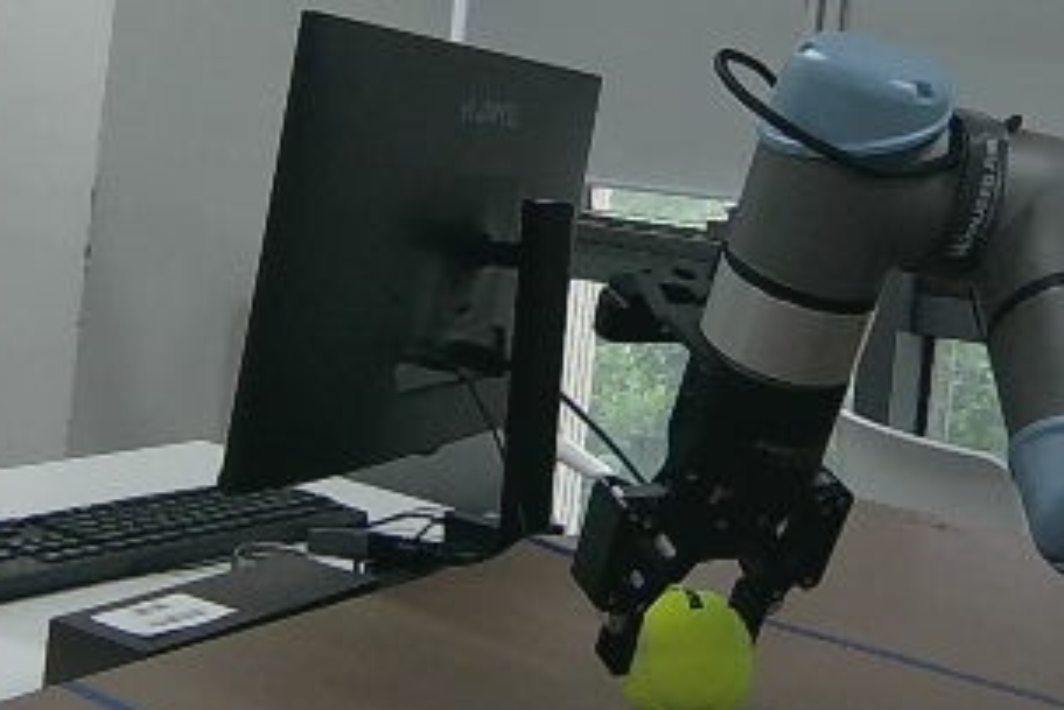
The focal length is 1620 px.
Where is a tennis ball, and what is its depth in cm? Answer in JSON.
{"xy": [687, 680], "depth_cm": 77.4}
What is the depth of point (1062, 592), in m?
1.120
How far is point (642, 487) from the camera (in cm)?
77.1
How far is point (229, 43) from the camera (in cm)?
255.6
